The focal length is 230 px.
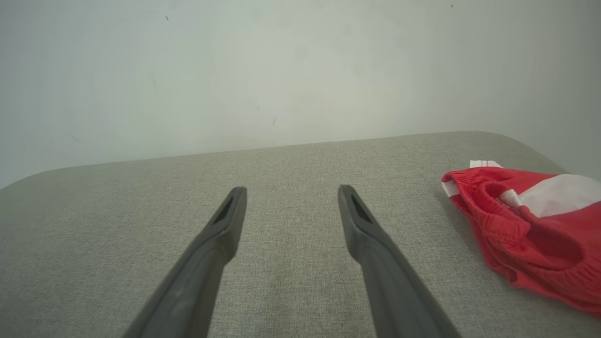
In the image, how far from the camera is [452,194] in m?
0.22

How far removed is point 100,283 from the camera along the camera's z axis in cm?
19.7

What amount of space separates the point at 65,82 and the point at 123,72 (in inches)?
6.62

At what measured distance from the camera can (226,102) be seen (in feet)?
1.75

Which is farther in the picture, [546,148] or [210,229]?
[546,148]

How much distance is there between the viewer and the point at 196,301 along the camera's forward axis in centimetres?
6.1

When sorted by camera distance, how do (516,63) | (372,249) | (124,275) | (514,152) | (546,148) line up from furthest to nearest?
(546,148)
(516,63)
(514,152)
(124,275)
(372,249)

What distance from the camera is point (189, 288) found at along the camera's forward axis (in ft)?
0.20

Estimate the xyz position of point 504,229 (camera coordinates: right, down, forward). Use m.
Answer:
(0.144, 0.030, 0.156)

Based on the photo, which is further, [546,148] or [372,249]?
[546,148]

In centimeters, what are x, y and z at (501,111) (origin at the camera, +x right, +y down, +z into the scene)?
(45.4, -17.4, 49.9)

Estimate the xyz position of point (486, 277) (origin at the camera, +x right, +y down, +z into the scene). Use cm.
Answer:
(14.4, 7.0, 17.1)

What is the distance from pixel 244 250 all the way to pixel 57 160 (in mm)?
815

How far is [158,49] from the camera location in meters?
0.48

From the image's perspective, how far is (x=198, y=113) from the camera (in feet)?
1.81

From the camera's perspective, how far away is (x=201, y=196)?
0.948ft

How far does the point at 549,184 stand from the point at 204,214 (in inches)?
13.68

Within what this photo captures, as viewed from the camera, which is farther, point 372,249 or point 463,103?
point 463,103

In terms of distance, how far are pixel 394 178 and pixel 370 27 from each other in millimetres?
337

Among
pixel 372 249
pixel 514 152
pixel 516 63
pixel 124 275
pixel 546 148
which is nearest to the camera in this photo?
pixel 372 249

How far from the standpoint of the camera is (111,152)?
24.59 inches

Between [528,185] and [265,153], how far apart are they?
13.31 inches

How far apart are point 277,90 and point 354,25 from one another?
0.654 ft
